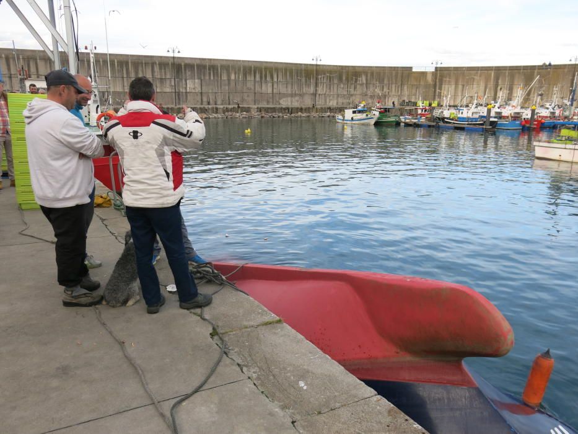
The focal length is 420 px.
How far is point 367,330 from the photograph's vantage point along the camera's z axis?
4047 mm

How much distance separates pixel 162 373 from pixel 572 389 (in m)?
4.32

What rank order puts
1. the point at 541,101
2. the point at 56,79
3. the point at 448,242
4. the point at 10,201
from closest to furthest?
1. the point at 56,79
2. the point at 10,201
3. the point at 448,242
4. the point at 541,101

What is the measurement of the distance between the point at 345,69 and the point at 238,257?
222 feet

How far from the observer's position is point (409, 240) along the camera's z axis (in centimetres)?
934

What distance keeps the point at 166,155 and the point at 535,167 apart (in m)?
22.4

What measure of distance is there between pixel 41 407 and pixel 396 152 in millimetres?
26265

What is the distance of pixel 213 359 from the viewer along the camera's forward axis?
3.03 metres

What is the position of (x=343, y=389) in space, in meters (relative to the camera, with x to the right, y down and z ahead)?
(0.35, 1.11, 2.73)

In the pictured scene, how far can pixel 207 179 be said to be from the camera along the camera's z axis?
54.4 ft

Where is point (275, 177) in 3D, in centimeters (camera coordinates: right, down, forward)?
(-52, -158, 1703)

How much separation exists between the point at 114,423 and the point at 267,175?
15.4 meters

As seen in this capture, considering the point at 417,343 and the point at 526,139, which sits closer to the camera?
the point at 417,343

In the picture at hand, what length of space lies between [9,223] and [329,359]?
5575mm

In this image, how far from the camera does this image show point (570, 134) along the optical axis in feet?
80.9

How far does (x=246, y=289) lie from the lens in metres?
4.83

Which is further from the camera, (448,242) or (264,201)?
(264,201)

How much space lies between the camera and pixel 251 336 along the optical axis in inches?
133

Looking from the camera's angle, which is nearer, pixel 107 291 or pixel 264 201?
pixel 107 291

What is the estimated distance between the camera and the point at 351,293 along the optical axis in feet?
14.0

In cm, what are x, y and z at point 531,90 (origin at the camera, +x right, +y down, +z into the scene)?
(4090, -2123, 7144)

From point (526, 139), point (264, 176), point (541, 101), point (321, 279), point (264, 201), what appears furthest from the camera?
point (541, 101)

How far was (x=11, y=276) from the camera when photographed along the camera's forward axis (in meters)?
4.43
